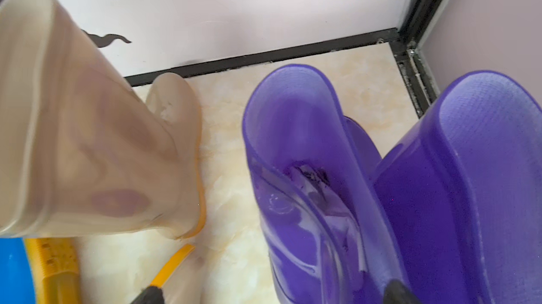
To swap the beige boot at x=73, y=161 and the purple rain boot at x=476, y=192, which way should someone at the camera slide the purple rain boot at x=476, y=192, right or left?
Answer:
left
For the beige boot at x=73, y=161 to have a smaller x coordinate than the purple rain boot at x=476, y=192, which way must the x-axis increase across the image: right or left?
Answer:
right
